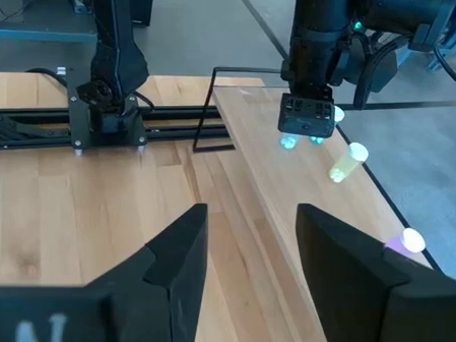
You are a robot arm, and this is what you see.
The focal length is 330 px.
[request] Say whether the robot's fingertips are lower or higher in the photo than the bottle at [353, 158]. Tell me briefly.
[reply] In the photo, the robot's fingertips appear lower than the bottle at [353, 158].
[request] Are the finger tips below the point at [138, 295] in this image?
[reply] No.
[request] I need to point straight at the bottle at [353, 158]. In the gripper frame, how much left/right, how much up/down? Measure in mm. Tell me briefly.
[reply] Move the gripper 172 mm right and 88 mm down.
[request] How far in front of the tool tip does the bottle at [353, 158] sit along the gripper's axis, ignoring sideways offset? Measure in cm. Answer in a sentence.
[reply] Along where the gripper points, the separation between its tips and the bottle at [353, 158] is 31.0 cm.
